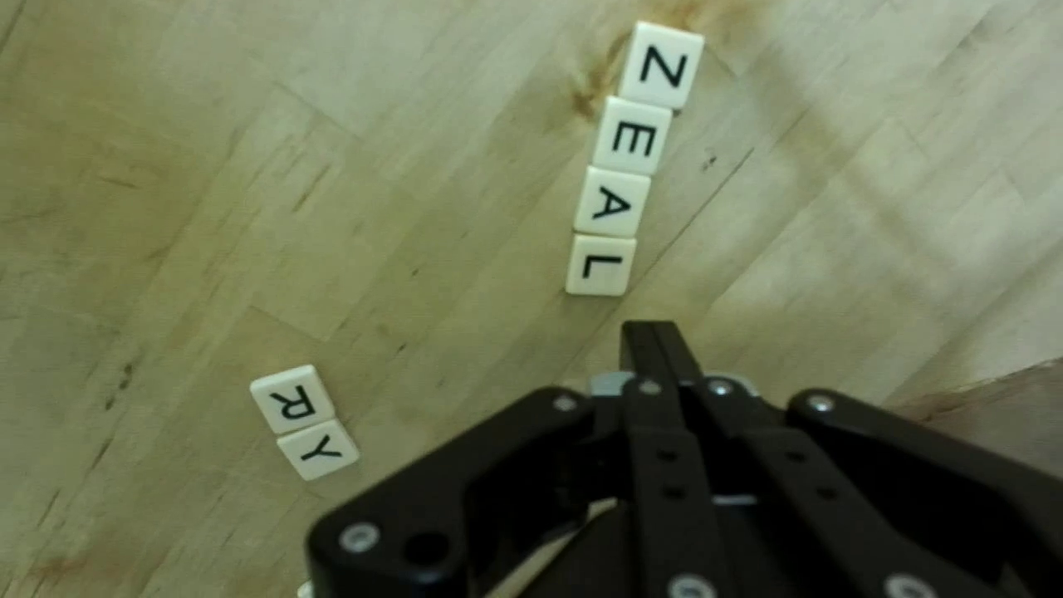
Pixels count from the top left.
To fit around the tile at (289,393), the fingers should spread 20 millimeters.
